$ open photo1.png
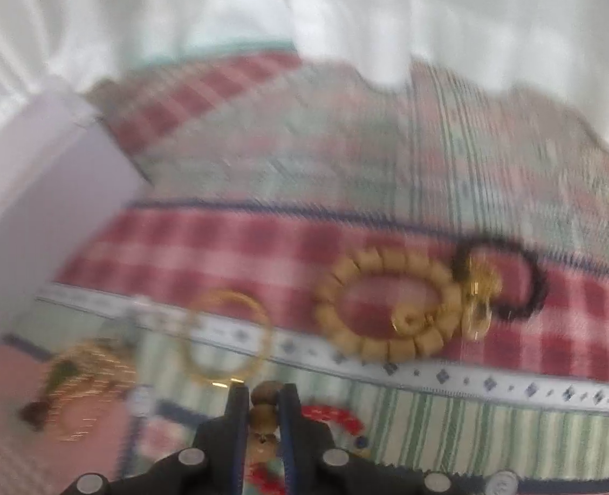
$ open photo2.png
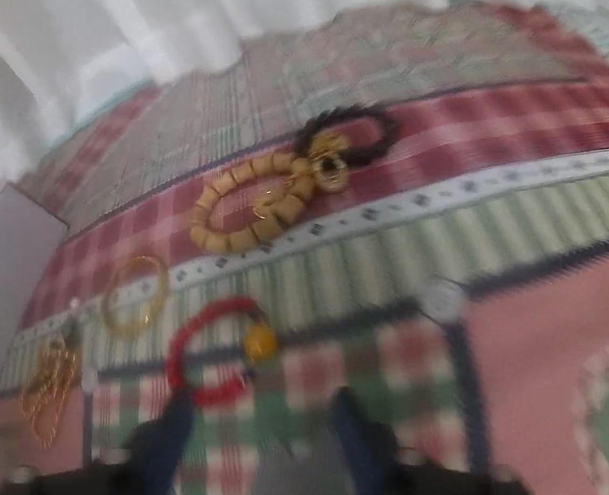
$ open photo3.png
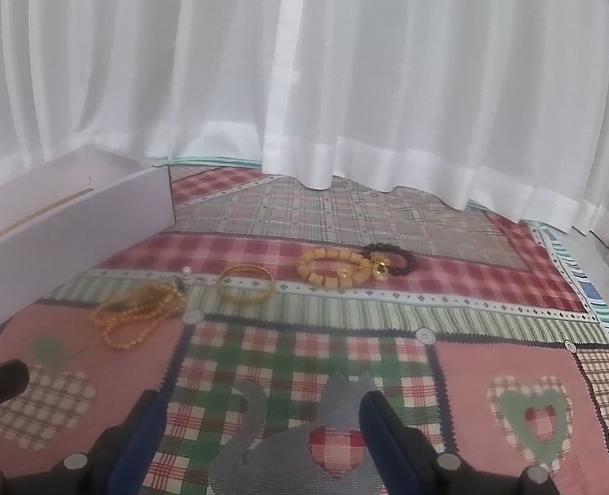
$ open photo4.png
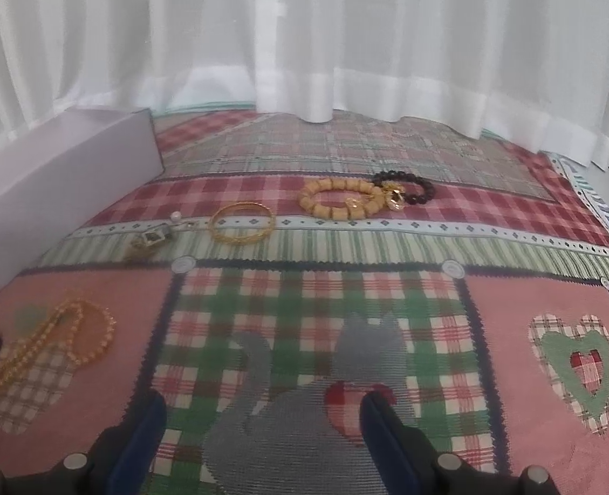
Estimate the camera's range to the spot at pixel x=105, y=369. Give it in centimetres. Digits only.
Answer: 20.1
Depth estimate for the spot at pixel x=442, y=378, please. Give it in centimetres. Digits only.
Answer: 20.5
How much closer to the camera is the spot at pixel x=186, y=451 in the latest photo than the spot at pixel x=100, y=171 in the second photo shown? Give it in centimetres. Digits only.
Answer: 19.8
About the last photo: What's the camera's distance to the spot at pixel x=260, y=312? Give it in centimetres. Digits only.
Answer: 24.8
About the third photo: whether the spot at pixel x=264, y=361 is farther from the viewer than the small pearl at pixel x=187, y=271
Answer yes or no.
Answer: no
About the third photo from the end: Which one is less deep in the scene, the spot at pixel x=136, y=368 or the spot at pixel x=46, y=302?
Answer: spot at pixel x=136, y=368
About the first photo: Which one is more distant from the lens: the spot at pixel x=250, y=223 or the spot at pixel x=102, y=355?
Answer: spot at pixel x=250, y=223
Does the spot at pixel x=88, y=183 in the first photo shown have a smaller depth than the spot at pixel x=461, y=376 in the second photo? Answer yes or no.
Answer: no
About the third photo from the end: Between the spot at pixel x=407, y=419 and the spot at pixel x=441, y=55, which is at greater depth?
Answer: spot at pixel x=441, y=55
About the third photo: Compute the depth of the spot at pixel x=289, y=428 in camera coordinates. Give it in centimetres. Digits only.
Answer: 23.1
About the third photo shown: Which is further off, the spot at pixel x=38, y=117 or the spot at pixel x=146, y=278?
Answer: spot at pixel x=38, y=117
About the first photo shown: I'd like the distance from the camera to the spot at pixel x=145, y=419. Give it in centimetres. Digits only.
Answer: 18.7
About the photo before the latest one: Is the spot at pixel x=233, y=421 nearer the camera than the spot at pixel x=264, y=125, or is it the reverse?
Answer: spot at pixel x=233, y=421
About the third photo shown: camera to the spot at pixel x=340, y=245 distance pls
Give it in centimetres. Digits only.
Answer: 46.7
